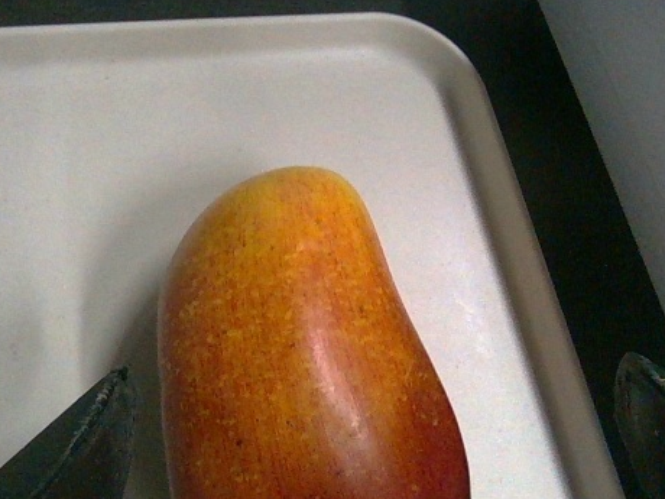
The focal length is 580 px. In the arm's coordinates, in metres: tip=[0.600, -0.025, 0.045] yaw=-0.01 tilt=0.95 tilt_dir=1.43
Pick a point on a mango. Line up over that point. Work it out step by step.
Mango: at (318, 467)
Spot straight below the gripper: (371, 394)
Offset right in the image: about -0.010 m
Offset up in the image: about -0.012 m
Image right, in the arm's axes = (cos(yaw), sin(yaw)) = (cos(-0.01), sin(-0.01)) = (1.000, -0.010)
Image up, in the arm's axes = (-sin(yaw), cos(yaw)) = (0.010, 1.000)
Move = offset right * image right + offset up * image up = -0.010 * (1.000, -0.010) + (-0.012) * (0.010, 1.000) = (-0.010, -0.012) m
New position = tip + move = (0.600, -0.025) + (-0.010, -0.012) = (0.590, -0.037) m
Length of the move = sqrt((-0.010)^2 + (-0.012)^2) = 0.016 m
Already lined up (within 0.02 m)? 0.016 < 0.02, so yes
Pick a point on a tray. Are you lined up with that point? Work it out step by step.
Tray: at (33, 168)
Spot straight below the gripper: (371, 394)
Offset right in the image: about -0.084 m
Offset up in the image: about 0.075 m
Image right, in the arm's axes = (cos(yaw), sin(yaw)) = (cos(-0.01), sin(-0.01)) = (1.000, -0.010)
Image up, in the arm's axes = (-sin(yaw), cos(yaw)) = (0.010, 1.000)
Move = offset right * image right + offset up * image up = -0.084 * (1.000, -0.010) + 0.075 * (0.010, 1.000) = (-0.083, 0.076) m
New position = tip + move = (0.600, -0.025) + (-0.083, 0.076) = (0.517, 0.051) m
Length of the move = sqrt((-0.083)^2 + 0.076^2) = 0.113 m
Lined up (within 0.02 m)? 0.113 >= 0.02, so no
